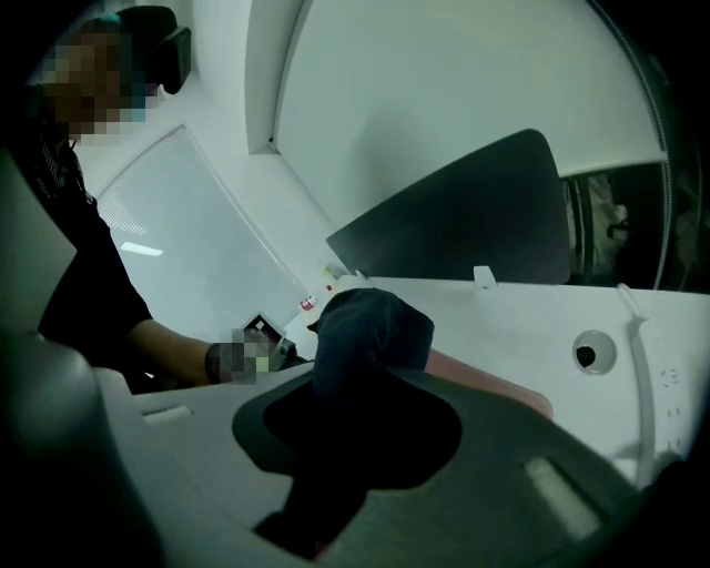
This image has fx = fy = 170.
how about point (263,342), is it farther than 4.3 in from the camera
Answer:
yes
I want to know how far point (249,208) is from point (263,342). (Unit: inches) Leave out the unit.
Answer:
37.9
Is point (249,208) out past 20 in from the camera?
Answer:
yes
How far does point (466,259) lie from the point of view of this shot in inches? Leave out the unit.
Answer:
11.6
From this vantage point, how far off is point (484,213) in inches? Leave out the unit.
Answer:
8.2
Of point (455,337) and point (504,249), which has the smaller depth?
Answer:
point (504,249)
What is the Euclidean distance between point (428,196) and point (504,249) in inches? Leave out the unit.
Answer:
6.2
